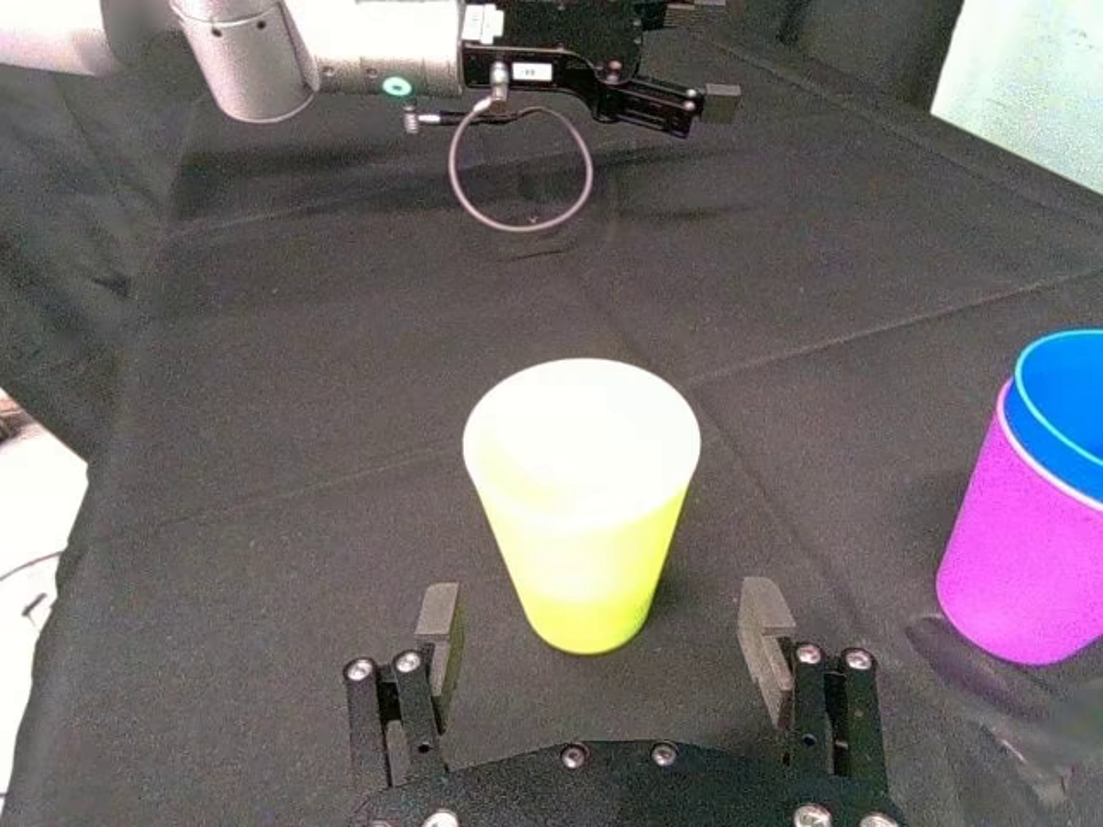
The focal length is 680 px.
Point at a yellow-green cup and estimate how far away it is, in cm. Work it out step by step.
Location: (583, 497)
Edge pixels: (548, 361), (647, 610)
Size in pixels = sqrt((647 - 548)^2 + (610 - 361)^2) = 268 px
Real size: about 8.2 cm
Depth = focal length * real size / size in pixels = 680 * 8.2 / 268 = 20.8 cm
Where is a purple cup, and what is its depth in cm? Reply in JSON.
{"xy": [1029, 548], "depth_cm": 18.2}
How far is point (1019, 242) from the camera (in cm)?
40.1
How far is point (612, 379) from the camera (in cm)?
20.2
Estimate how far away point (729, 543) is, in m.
0.254
